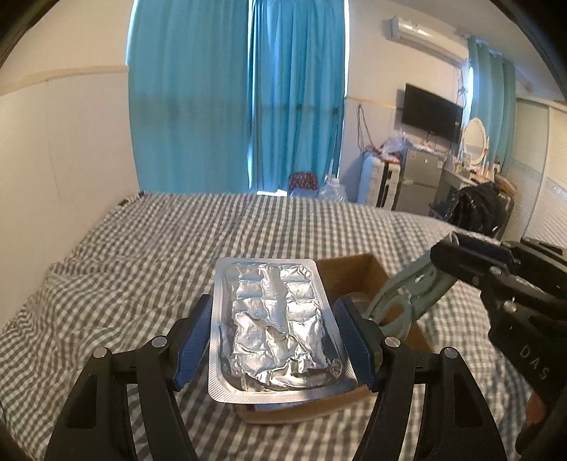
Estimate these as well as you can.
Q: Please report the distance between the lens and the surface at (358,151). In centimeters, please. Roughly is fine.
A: 191cm
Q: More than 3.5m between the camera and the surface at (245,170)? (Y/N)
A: N
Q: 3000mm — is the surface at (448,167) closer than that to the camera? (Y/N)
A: Y
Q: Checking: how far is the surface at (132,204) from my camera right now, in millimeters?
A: 585mm
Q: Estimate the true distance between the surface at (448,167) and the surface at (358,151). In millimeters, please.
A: 996mm
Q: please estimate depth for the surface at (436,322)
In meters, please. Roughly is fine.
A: 0.28m
